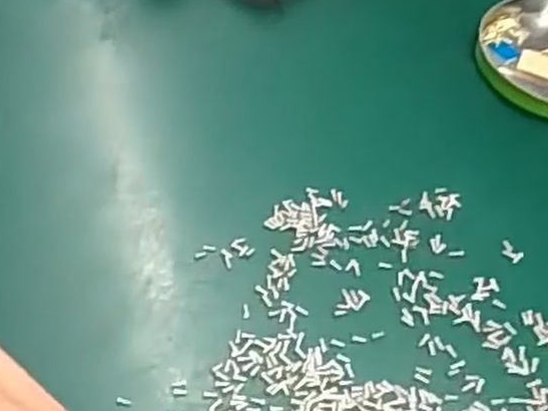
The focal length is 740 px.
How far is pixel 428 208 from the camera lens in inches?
11.03

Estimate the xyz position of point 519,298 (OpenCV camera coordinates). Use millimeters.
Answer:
(78, 29, 264)

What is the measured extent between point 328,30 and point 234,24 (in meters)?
0.04

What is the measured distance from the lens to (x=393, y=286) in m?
0.26

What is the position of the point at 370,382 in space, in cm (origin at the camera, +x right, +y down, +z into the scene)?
(2.7, 5.3, 24.0)

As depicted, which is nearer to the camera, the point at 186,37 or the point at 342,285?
the point at 342,285

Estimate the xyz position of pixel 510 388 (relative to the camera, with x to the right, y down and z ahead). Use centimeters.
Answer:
(6.9, 5.4, 24.6)

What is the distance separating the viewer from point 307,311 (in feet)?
0.83

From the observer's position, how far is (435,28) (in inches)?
13.32

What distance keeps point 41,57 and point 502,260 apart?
205 mm

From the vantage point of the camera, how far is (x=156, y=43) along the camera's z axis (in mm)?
325

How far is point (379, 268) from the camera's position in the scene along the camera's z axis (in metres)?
0.27

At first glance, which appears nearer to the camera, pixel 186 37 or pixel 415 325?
pixel 415 325

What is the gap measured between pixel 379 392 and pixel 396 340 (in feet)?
0.07

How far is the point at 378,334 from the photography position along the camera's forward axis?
0.825 ft

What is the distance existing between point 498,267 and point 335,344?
0.07 metres

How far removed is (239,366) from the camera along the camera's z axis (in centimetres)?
23.9

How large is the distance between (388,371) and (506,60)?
15.3cm

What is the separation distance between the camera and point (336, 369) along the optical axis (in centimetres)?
24.2

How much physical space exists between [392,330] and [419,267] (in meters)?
0.03
